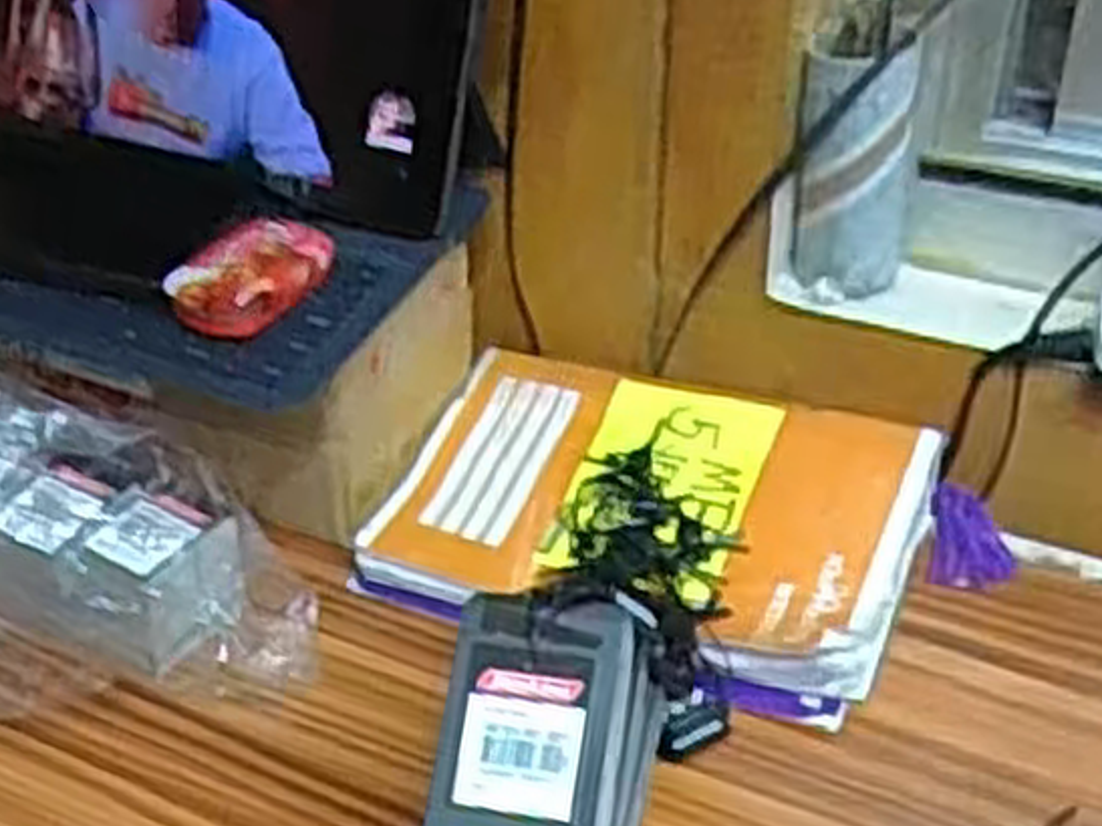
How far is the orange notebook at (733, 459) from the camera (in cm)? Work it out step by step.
Edge pixels: (399, 478), (904, 595)
Real span ≈ 21.4 cm
Apparent span = √((904 − 399)² + (595 − 478)²) = 518 px
Focal length ≈ 1580 px
Depth = focal length × real span ÷ apparent span = 1580 × 21.4 ÷ 518 = 65.3 cm
